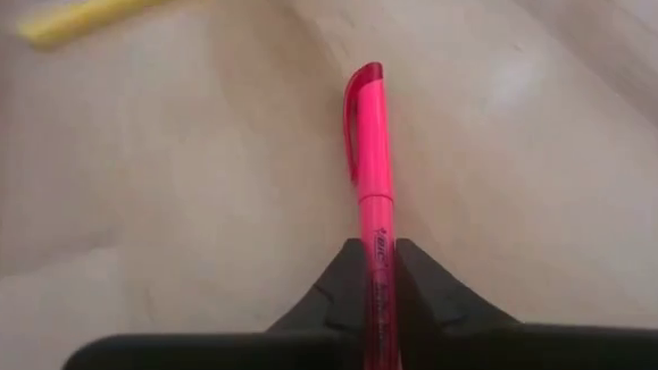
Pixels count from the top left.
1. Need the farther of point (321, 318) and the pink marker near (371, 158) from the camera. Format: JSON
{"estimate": "pink marker near (371, 158)"}
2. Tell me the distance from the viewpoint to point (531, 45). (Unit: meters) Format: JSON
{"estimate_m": 0.171}
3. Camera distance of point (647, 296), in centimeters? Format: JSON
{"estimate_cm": 10.9}
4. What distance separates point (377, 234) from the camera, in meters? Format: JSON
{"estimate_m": 0.100}
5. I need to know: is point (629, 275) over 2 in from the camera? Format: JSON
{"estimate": true}
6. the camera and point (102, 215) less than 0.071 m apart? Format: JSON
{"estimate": false}
